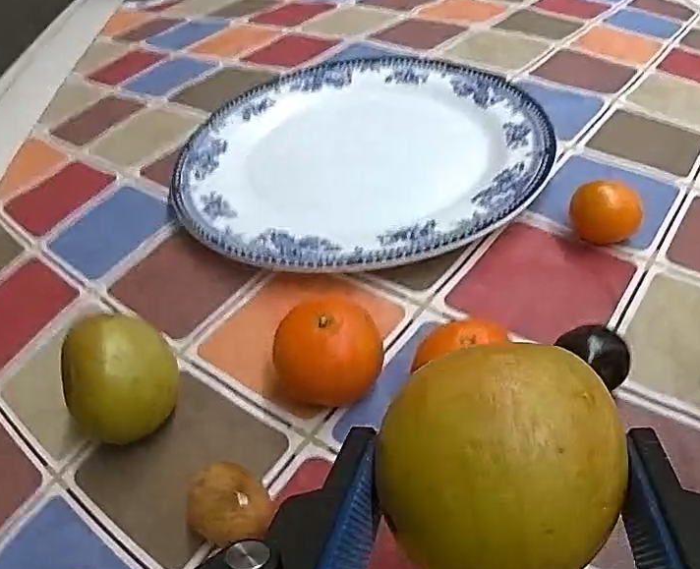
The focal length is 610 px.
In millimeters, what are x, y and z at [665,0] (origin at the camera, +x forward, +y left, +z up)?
(534, -322, 313)

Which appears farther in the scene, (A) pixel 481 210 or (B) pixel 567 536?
(A) pixel 481 210

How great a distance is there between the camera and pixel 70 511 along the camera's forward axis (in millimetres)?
203

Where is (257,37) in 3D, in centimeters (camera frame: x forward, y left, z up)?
(51.3, 9.3, 21.9)

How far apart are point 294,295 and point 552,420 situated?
0.18 meters

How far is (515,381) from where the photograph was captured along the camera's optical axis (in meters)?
0.10

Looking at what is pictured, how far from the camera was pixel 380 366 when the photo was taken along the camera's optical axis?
21.6 cm

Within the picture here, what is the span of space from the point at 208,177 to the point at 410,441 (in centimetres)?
26.2

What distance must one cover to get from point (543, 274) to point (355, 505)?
0.18m

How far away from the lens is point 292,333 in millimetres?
212

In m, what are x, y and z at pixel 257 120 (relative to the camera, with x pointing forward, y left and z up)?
(0.376, 0.063, 0.103)

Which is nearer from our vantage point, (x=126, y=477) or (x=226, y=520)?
(x=226, y=520)

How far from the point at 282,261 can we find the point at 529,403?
182 mm

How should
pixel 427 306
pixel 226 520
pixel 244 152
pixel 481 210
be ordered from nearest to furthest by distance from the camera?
pixel 226 520, pixel 427 306, pixel 481 210, pixel 244 152

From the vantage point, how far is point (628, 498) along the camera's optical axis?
9.7cm

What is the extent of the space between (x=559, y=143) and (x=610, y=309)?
135mm

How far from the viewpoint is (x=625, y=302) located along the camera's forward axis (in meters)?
0.24

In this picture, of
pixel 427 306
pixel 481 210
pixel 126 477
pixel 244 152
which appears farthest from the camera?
pixel 244 152

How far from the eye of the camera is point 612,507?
0.307 ft

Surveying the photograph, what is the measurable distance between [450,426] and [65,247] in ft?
0.96

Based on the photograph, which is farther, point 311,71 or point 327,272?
point 311,71

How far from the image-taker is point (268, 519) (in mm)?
180

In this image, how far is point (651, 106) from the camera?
35.8 centimetres
